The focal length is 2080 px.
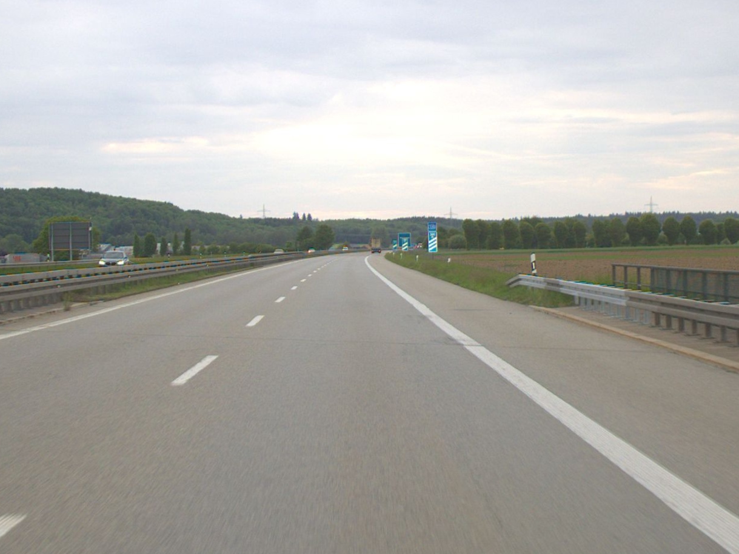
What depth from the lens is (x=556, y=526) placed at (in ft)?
38.1

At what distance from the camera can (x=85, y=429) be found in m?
17.5

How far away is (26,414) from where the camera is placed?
62.5 ft

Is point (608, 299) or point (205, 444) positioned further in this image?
point (608, 299)

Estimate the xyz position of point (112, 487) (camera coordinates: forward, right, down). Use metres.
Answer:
(13.36, -1.65, 1.34)

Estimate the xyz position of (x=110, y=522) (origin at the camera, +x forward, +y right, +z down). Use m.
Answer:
(11.65, -1.45, 1.37)

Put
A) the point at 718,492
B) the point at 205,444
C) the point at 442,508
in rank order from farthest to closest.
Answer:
the point at 205,444 > the point at 718,492 > the point at 442,508

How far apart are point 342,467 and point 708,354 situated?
622 inches

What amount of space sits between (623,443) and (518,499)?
4040 mm

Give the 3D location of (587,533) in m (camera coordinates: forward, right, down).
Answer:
(11.33, 1.19, 1.39)

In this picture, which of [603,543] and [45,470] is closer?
[603,543]

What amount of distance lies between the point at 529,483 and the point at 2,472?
3604 mm

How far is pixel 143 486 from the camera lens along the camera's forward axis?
13.4 meters

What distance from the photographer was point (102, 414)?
1926cm

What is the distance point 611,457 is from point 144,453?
3503 millimetres

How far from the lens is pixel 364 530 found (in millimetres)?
11408

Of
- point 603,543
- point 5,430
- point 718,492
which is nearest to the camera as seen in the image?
point 603,543

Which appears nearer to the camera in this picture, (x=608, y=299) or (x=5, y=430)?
(x=5, y=430)

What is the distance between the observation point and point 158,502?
1256 cm

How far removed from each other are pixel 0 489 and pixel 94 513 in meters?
1.36

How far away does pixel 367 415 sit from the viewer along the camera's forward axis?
19.4 m

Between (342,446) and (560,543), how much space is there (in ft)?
18.1

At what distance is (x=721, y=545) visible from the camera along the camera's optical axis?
430 inches
